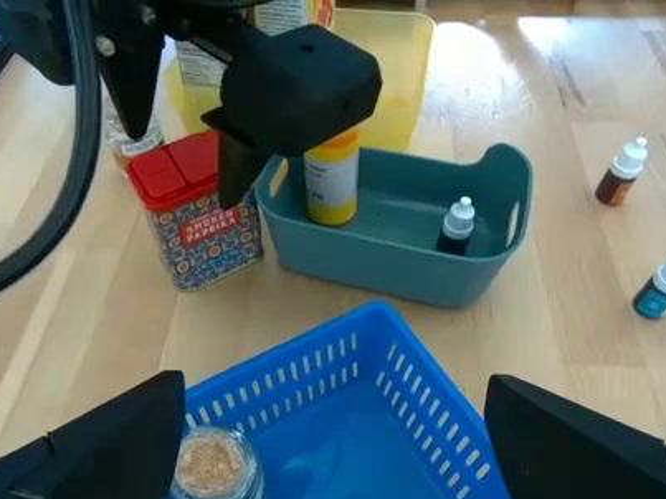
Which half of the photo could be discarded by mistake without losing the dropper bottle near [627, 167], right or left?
Left

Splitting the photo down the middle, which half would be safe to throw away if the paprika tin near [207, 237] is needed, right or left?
Right

